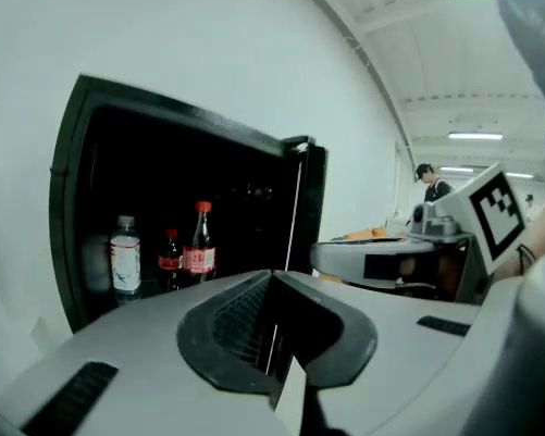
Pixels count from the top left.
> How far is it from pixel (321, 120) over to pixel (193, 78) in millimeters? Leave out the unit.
834
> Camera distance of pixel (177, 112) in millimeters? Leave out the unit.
155
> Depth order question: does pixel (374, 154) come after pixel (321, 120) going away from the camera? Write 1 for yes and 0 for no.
1
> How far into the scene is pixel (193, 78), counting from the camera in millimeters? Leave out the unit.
439
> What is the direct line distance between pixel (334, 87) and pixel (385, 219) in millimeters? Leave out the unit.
2371
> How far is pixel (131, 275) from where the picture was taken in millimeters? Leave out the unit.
300
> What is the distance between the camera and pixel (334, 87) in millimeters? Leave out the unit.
1008
